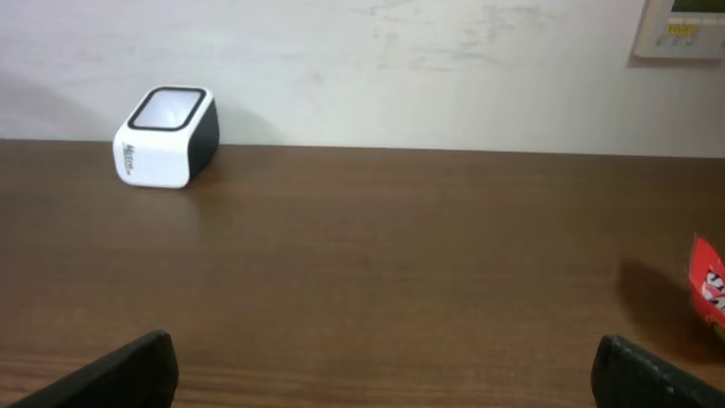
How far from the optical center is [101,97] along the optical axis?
61.9 cm

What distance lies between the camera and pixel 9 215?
0.47 meters

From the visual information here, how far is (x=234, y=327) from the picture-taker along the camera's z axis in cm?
33.4

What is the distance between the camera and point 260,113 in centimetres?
61.8

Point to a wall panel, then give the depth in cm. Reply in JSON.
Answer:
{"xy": [719, 8], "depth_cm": 49.4}

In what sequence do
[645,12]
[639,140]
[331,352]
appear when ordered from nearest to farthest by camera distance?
[331,352], [645,12], [639,140]

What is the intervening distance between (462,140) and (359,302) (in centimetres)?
34.7

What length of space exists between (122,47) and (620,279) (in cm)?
65.0

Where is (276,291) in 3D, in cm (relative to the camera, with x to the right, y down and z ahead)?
(-7.2, 7.4, 37.0)

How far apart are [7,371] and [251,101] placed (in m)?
0.41

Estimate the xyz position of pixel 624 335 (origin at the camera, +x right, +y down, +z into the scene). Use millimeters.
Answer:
(201, 101, 321)

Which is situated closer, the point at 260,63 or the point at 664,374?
the point at 664,374

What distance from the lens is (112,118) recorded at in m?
0.64

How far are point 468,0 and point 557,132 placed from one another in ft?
0.74

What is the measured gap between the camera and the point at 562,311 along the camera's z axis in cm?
34.4

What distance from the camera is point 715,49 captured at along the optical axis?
0.52 metres

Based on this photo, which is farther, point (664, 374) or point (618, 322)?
point (618, 322)

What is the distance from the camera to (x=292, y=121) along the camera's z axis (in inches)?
24.45
